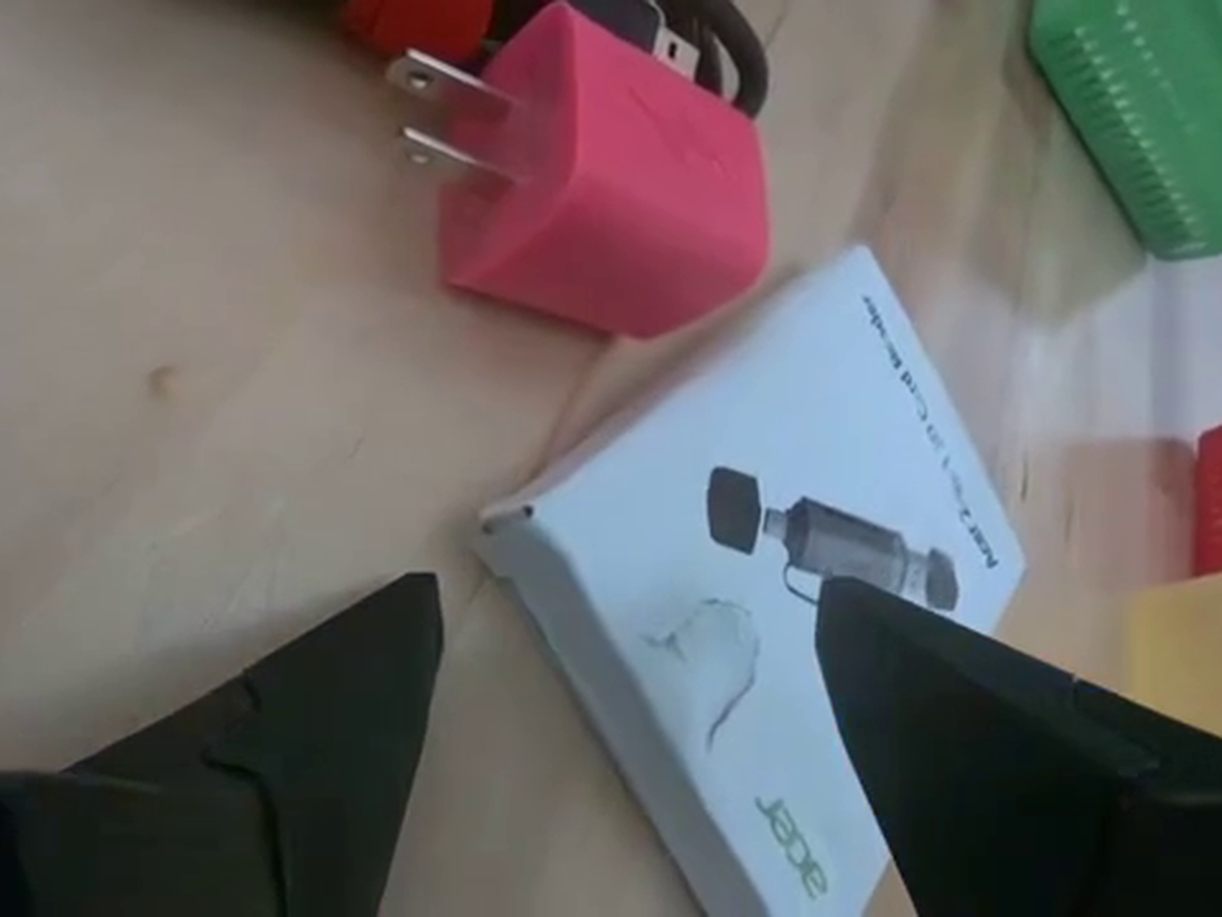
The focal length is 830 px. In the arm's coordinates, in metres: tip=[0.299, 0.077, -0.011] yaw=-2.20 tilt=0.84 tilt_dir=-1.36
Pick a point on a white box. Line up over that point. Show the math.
White box: at (775, 650)
Spot straight below the gripper: (630, 605)
Gap right in the picture ≈ 0.026 m
Gap up in the picture ≈ -0.006 m
Picture right, in the arm's axes = (cos(yaw), sin(yaw)) = (cos(-2.20), sin(-2.20)) = (-0.589, -0.808)
Picture up, in the arm's axes = (-sin(yaw), cos(yaw)) = (0.808, -0.589)
Move = gap right × picture right + gap up × picture up = 0.026 × (-0.589, -0.808) + (-0.006) × (0.808, -0.589) = (-0.020, -0.017) m
Target = tip + move = (0.299, 0.077) + (-0.020, -0.017) = (0.279, 0.060) m
Length of the move = √((-0.020)² + (-0.017)²) = 0.026 m
Lined up already (within 0.02 m)? 0.026 ≥ 0.02, so no
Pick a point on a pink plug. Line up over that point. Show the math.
Pink plug: at (599, 179)
Spot straight below the gripper: (630, 605)
Gap right in the picture ≈ -0.018 m
Gap up in the picture ≈ 0.048 m
Picture right, in the arm's axes = (cos(yaw), sin(yaw)) = (cos(-2.20), sin(-2.20)) = (-0.589, -0.808)
Picture up, in the arm's axes = (-sin(yaw), cos(yaw)) = (0.808, -0.589)
Move = gap right × picture right + gap up × picture up = -0.018 × (-0.589, -0.808) + 0.048 × (0.808, -0.589) = (0.049, -0.014) m
Target = tip + move = (0.299, 0.077) + (0.049, -0.014) = (0.348, 0.063) m
Length of the move = √(0.049² + (-0.014)²) = 0.051 m
Lined up already (within 0.02 m)? 0.051 ≥ 0.02, so no
